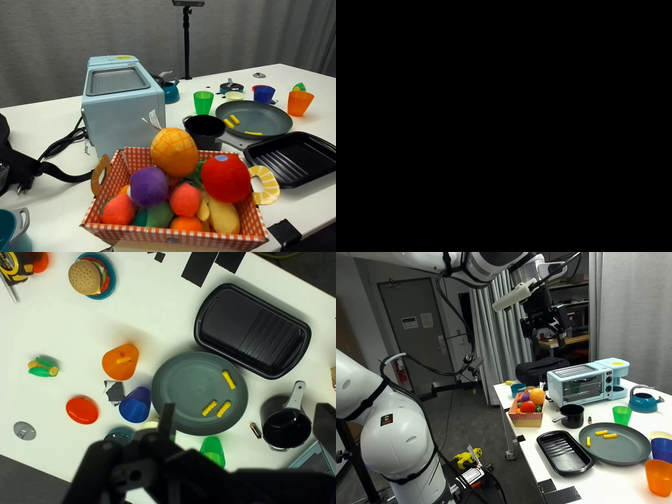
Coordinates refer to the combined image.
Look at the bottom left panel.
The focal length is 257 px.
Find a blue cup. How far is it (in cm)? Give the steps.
Position in the image: (134, 409)
Edge pixels: (124, 418), (150, 395)
Apparent span = √((150 − 124)² + (418 − 395)²) = 35 px
Real span ≈ 9.1 cm
Distance from the camera = focal length × real span / apparent span = 257 × 9.1 / 35 = 66.8 cm
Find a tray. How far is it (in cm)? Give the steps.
Position in the image: (234, 318)
Edge pixels: (200, 306), (300, 359)
Apparent span = √((300 − 200)² + (359 − 306)²) = 113 px
Real span ≈ 25.8 cm
Distance from the camera = focal length × real span / apparent span = 257 × 25.8 / 113 = 58.7 cm
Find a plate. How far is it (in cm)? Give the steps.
Position in the image: (186, 385)
Edge pixels: (151, 393), (247, 393)
Apparent span = 247 − 151 = 96 px
Real span ≈ 24.8 cm
Distance from the camera = focal length × real span / apparent span = 257 × 24.8 / 96 = 66.4 cm
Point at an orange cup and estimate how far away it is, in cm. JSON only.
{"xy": [116, 369], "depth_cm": 57.3}
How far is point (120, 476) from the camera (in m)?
0.109
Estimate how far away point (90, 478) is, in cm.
9.1
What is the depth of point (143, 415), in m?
0.661
